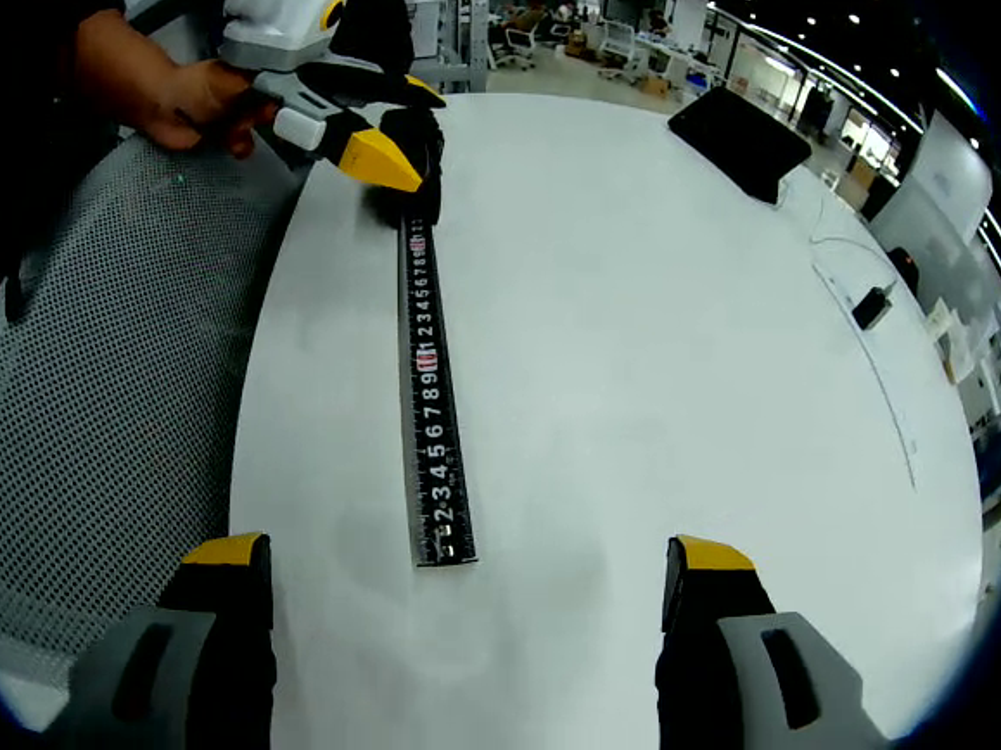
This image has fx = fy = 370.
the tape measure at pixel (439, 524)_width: 2.6cm
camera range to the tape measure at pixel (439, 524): 14.5cm
